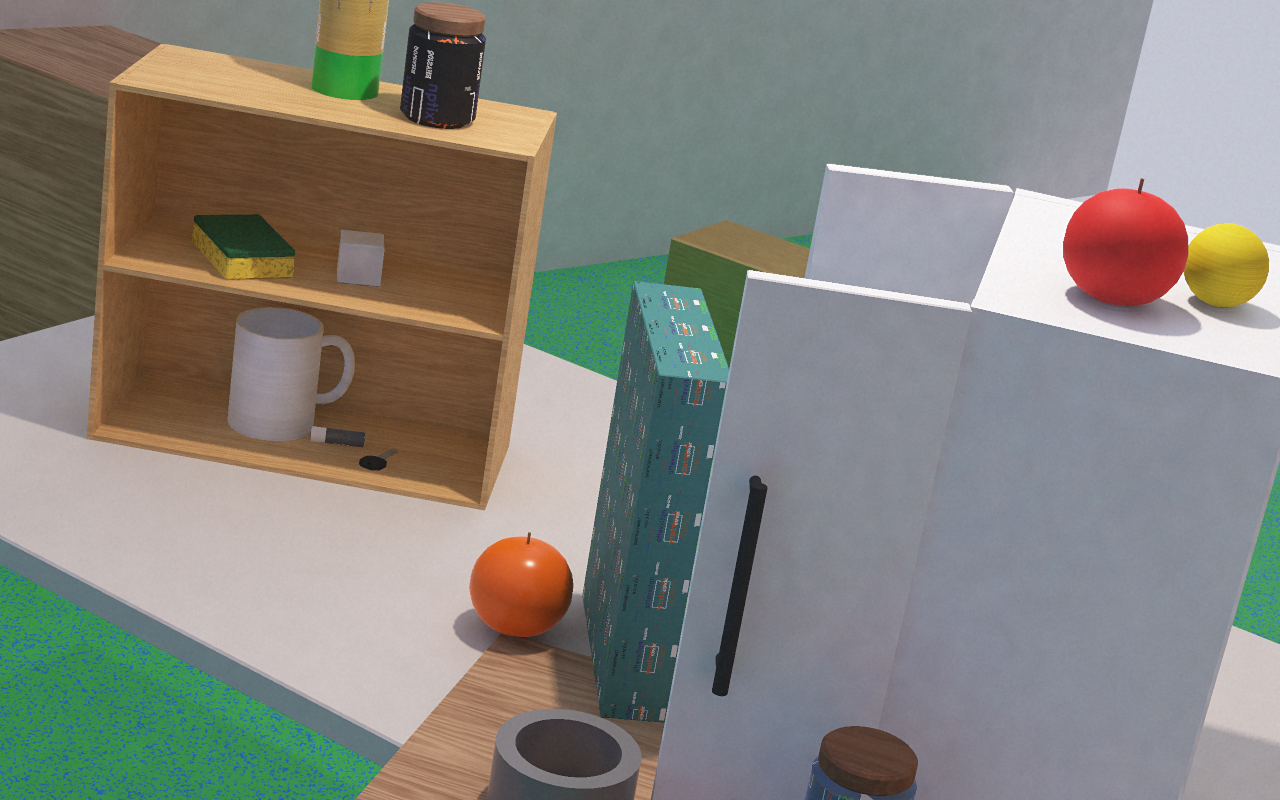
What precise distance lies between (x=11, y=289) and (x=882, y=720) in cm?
294.4

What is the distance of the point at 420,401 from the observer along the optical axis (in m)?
2.13

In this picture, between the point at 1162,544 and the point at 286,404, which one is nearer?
the point at 1162,544

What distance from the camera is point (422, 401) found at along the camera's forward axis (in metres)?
2.13

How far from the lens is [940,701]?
59.69 inches

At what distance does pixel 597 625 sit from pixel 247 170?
599mm

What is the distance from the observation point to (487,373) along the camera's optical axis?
211.1cm

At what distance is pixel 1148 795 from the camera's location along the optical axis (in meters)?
1.50

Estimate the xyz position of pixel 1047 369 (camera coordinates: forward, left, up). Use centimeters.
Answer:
(141.8, -26.2, 2.0)

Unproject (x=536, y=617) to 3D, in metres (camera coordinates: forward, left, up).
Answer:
(1.748, 0.082, -0.173)

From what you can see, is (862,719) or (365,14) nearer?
(862,719)

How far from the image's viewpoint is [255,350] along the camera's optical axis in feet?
6.63

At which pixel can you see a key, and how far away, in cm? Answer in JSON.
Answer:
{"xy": [376, 460], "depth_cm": 203.9}

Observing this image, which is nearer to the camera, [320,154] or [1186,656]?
[1186,656]

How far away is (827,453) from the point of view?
4.760 ft

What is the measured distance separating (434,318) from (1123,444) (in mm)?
727

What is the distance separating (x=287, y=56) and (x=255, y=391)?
2.69 m

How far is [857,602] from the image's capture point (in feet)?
4.89
